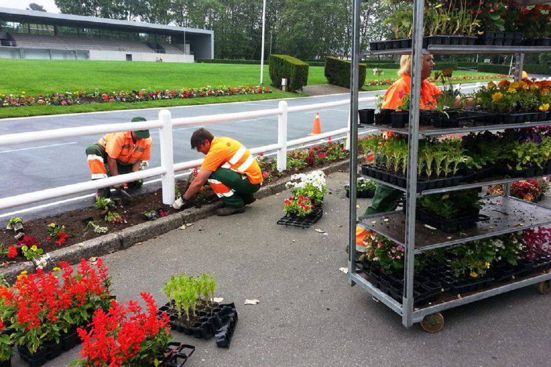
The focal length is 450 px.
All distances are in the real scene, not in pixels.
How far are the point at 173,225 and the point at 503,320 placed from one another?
157 inches

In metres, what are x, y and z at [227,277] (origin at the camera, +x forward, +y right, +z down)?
(4.64, -0.49, 0.97)

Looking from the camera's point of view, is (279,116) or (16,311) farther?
(279,116)

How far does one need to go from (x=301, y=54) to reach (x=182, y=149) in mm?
64460

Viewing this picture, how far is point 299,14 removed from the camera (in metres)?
70.0

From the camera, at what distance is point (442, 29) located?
3303 millimetres

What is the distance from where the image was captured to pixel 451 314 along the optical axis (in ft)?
13.0

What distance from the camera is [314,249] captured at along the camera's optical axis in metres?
5.37

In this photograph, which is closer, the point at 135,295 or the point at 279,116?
the point at 135,295

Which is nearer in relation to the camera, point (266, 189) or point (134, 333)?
point (134, 333)

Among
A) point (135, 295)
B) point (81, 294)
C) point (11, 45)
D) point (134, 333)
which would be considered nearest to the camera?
point (134, 333)

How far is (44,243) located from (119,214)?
107cm

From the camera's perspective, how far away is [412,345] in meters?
3.50

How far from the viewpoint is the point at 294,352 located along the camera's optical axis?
3.41 meters

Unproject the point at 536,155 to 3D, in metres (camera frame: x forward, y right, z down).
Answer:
(3.97, 2.30, -0.24)

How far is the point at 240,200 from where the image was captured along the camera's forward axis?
21.5ft

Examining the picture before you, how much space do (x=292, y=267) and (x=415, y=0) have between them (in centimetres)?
291

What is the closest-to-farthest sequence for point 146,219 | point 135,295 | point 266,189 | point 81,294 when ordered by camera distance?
point 81,294
point 135,295
point 146,219
point 266,189

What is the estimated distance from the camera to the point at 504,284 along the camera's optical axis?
4020 millimetres

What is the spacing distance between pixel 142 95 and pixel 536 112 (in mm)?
19588

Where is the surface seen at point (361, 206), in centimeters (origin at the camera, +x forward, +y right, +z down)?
(697, 133, 36)

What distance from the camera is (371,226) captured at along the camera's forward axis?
13.4ft

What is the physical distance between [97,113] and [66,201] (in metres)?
11.2
